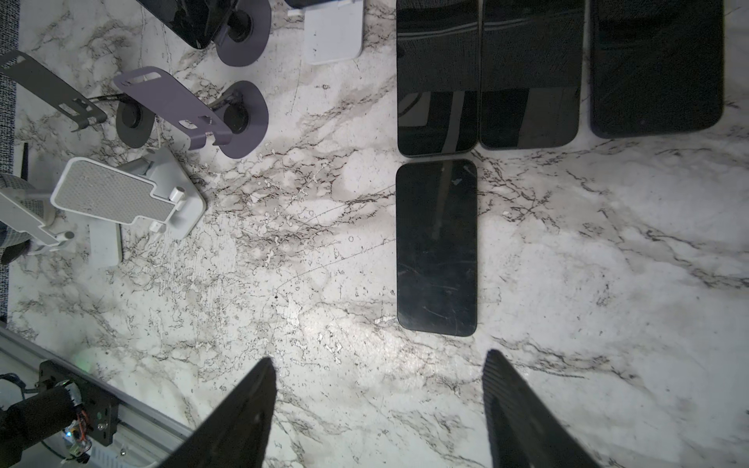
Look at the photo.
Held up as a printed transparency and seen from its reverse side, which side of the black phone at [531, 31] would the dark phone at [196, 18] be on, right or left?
right
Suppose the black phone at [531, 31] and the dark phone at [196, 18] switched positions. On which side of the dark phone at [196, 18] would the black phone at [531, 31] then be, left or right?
left
